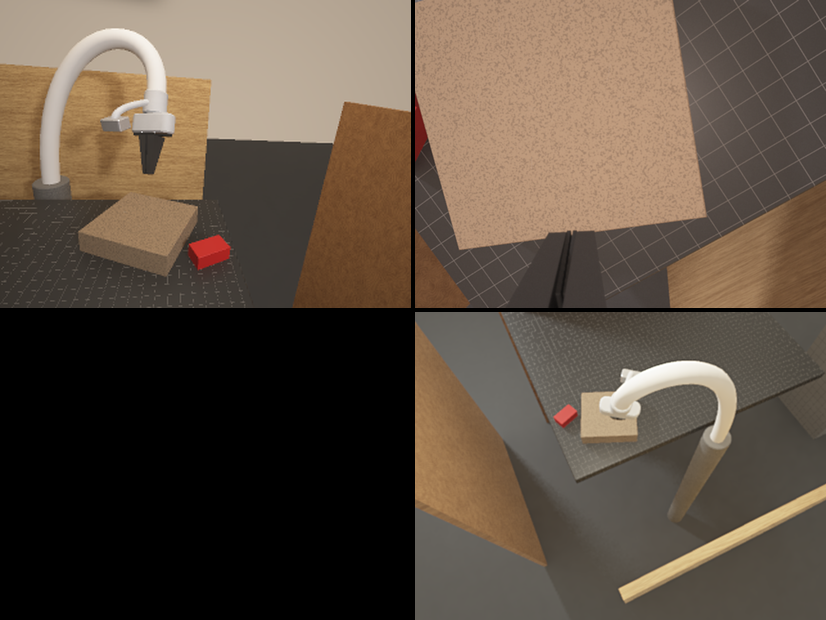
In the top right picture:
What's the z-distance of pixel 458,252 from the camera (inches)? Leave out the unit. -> 9.9
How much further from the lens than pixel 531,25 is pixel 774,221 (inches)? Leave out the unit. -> 25.7
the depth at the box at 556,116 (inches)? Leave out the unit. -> 6.9
